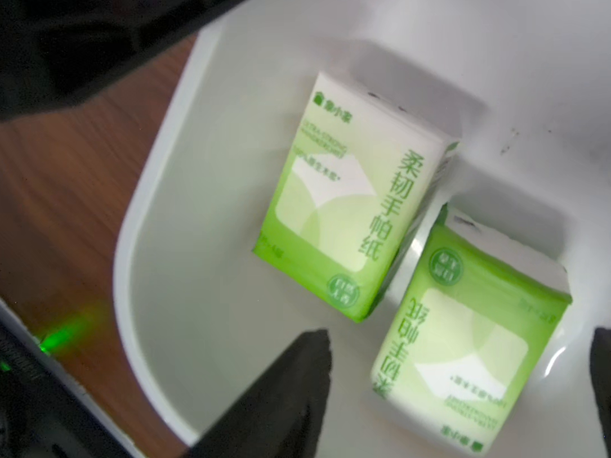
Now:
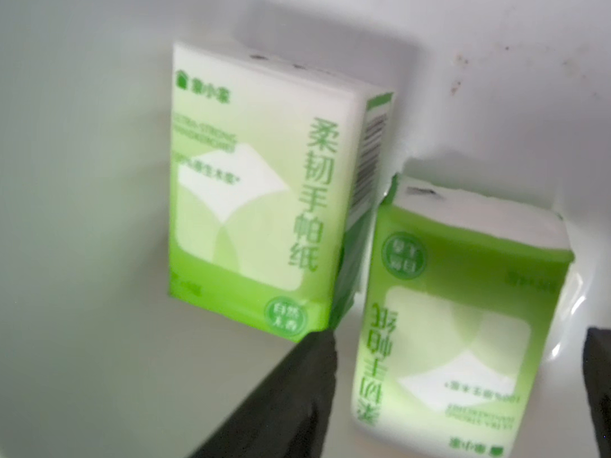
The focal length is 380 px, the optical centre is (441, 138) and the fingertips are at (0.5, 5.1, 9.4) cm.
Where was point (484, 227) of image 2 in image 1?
[508, 260]
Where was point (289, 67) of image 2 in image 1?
[396, 108]
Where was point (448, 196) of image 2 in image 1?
[484, 230]
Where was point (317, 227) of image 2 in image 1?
[387, 228]
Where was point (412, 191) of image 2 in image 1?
[458, 220]
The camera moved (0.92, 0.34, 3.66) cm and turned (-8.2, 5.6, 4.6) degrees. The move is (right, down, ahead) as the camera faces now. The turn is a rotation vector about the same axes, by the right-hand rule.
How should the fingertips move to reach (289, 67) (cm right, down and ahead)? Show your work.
In image 1: (396, 108)
Lens distortion: small
Without the rotation = (396, 108) rotated by (8.2, -5.6, -4.6) degrees = (352, 57)
Parallax in x = 352 − 289 = 63 px
Pixels from centre = 352 − 441 = -89 px
Depth = (focal length × move right − pixels from centre × move ahead) / parallax = (380 × 0.92 − (-89) × 3.66) / 63 = (349.6 − (-325.74)) / 63 = 675.34 / 63 = 10.7 cm
Right of the camera = (x − centre x) × depth / focal length = (289 − 441) × 10.7 / 380 = -4.3 cm
Down from the camera = (y − centre y) × depth / focal length = (67 − 138) × 10.7 / 380 = -2.0 cm
Offset = (right, down, depth) − fingertips = (-4.3, -2.0, 10.7) − (0.5, 5.1, 9.4) = (-4.8, -7.1, 1.3) cm
Would the fingertips close on that exact spot? no
